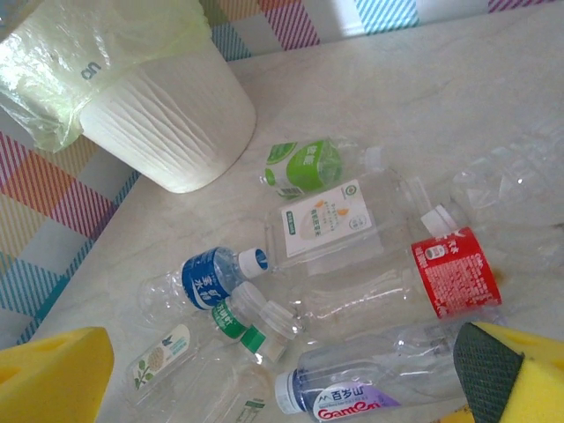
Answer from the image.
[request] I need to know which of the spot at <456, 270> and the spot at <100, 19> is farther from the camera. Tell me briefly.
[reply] My answer is the spot at <100, 19>.
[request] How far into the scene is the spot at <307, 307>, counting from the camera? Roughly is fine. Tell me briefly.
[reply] Approximately 31 cm.
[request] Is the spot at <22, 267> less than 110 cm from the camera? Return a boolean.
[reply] true
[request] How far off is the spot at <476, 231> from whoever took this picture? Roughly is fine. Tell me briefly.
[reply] Around 26 cm.
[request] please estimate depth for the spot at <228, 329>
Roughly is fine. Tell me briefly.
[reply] It's about 34 cm away.
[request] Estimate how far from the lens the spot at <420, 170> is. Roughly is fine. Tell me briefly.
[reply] The camera is 37 cm from the spot at <420, 170>.
